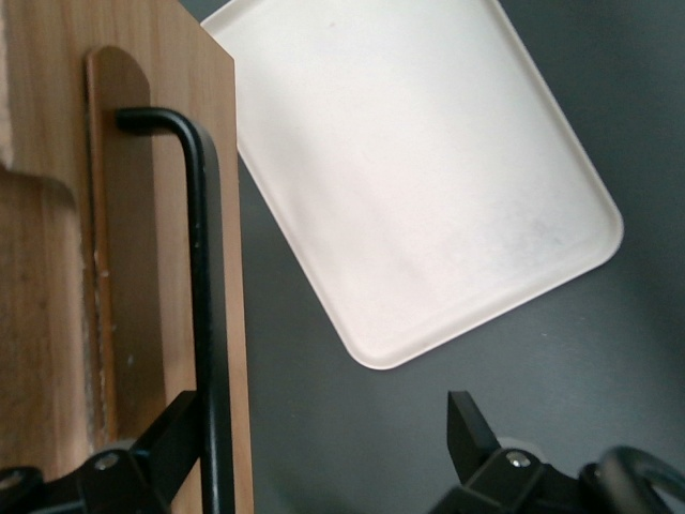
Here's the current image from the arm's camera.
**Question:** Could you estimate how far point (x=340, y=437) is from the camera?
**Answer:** 42.6 cm or so.

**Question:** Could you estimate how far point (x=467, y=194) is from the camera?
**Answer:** 38.9 cm or so.

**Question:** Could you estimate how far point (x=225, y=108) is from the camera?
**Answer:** 22.1 cm or so.

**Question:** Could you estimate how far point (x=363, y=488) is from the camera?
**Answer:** 42.5 cm or so.

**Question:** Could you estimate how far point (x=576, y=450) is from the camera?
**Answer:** 38.8 cm or so.

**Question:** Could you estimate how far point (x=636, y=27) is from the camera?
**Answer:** 35.9 cm or so.

